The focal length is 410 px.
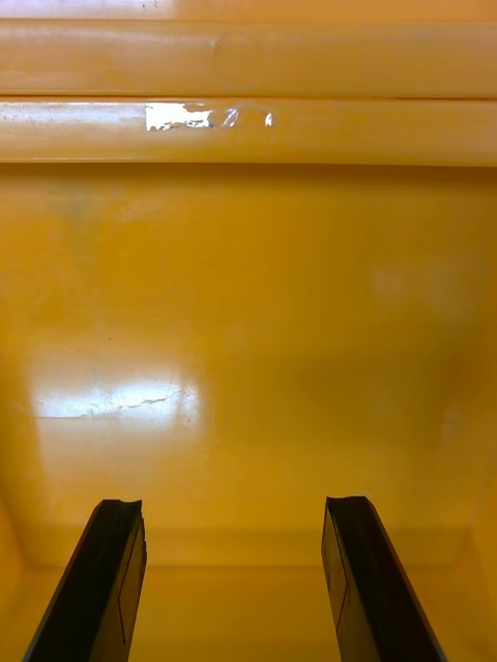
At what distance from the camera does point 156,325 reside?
0.197 m

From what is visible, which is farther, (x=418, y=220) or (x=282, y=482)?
(x=282, y=482)

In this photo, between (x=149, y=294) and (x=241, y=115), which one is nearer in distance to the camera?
(x=241, y=115)

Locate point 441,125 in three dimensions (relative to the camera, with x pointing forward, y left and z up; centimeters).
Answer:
(10.1, -5.1, 4.9)

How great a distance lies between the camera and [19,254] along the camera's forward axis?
0.182 metres

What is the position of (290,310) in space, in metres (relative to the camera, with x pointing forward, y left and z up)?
(0.193, -0.025, 0.005)

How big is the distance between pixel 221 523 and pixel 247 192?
0.678ft

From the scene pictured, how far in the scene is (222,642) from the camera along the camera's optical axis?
0.801 ft

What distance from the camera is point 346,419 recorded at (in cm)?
22.3

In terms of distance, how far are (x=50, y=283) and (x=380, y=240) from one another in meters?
0.151

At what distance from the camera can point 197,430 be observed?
22.7cm

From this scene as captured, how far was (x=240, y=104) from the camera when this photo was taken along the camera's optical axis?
0.326 feet

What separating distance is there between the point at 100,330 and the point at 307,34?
0.152m

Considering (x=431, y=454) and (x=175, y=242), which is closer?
(x=175, y=242)

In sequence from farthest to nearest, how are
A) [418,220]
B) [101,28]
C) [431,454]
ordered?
[431,454]
[418,220]
[101,28]

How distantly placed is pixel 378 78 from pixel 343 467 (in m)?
0.205

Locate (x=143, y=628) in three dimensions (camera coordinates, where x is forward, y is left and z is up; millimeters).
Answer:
(253, 60, -193)

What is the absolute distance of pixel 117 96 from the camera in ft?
0.324

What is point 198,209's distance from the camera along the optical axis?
173 mm

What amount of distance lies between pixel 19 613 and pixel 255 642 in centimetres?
15.1

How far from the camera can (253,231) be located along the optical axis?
177 mm

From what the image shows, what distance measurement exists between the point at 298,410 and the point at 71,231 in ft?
0.471

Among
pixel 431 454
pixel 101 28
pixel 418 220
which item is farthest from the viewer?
pixel 431 454
